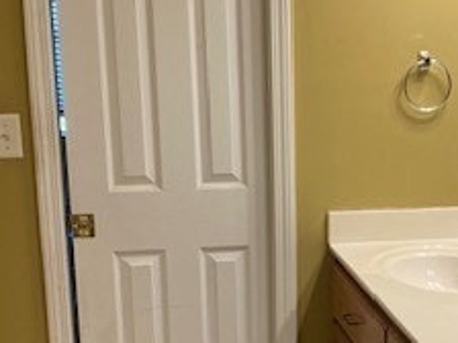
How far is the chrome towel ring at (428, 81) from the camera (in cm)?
295.7
